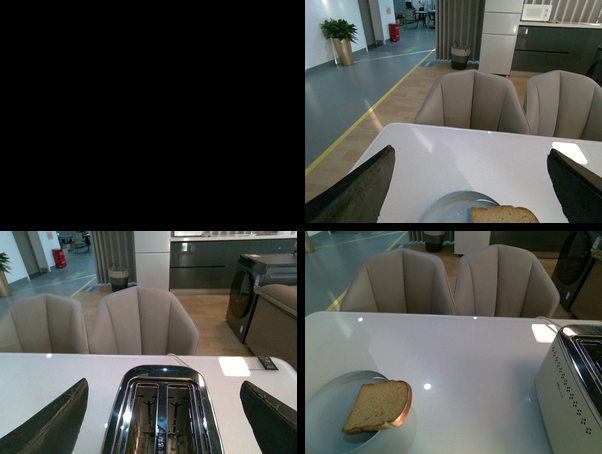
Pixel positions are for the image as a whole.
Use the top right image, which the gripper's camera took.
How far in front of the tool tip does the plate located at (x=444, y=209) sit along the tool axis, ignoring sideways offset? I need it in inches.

7.1

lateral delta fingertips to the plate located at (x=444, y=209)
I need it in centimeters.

2.9 to the left

